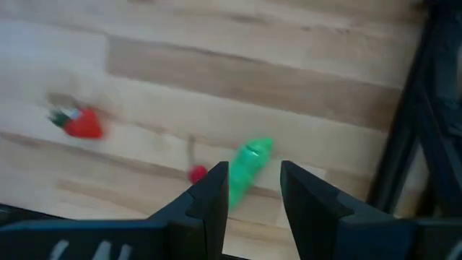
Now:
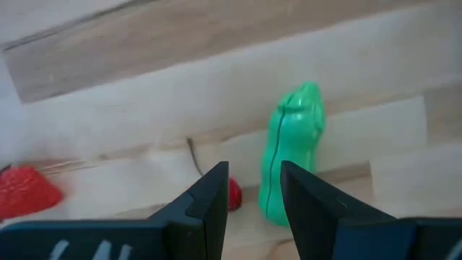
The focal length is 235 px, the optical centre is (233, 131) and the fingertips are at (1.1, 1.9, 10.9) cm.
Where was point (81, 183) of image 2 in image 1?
[118, 132]
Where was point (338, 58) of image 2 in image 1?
[288, 130]
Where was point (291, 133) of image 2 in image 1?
[248, 161]
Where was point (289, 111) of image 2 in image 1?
[251, 149]
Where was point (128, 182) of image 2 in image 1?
[146, 144]
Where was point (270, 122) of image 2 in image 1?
[239, 149]
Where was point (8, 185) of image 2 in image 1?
[79, 118]
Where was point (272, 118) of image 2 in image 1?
[241, 147]
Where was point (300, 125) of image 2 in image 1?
[251, 158]
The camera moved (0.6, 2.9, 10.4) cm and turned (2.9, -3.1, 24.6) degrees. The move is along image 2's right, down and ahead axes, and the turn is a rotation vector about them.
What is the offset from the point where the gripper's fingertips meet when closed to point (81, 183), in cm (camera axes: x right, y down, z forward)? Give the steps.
Same point in image 1: (118, 132)
Lens distortion: small
Corrected for the turn = (118, 132) rotated by (-2.9, 3.1, -24.6) degrees = (145, 188)
Disparity in x = 145 − 81 = 64 px
Pixels from centre = 145 − 233 = -88 px
Depth = (focal length × move right − pixels from centre × move ahead) ÷ disparity = (235 × 0.6 − (-88) × 10.4) ÷ 64 = (141 − (-915.2)) ÷ 64 = 1056.2 ÷ 64 = 16.5 cm
Right of the camera ≈ -10.8 cm
Down from the camera ≈ 3.6 cm
From the fingertips = (right, down, depth) − fingertips = (-10.8, 3.6, 16.5) − (1.1, 1.9, 10.9) = (-11.9, 1.7, 5.6) cm
Is that point where the fingertips would close? no
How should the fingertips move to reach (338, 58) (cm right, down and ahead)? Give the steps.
Same point in image 1: (288, 130)
Lens distortion: small
Corrected for the turn = (288, 130) rotated by (-2.9, 3.1, -24.6) degrees = (298, 116)
Disparity in y = 116 − 58 = 58 px
Pixels from centre = 116 − 131 = -15 px
Depth = (focal length × move down − pixels from centre × move ahead) ÷ disparity = (235 × 2.9 − (-15) × 10.4) ÷ 58 = (681.5 − (-156)) ÷ 58 = 837.5 ÷ 58 = 14.4 cm
Right of the camera = (x − centre x) × depth ÷ focal length = (338 − 233) × 14.4 ÷ 235 = 6.4 cm
Down from the camera = (y − centre y) × depth ÷ focal length = (58 − 131) × 14.4 ÷ 235 = -4.5 cm
From the fingertips = (right, down, depth) − fingertips = (6.4, -4.5, 14.4) − (1.1, 1.9, 10.9) = (5.3, -6.4, 3.5) cm
Is that point where the fingertips would close? no
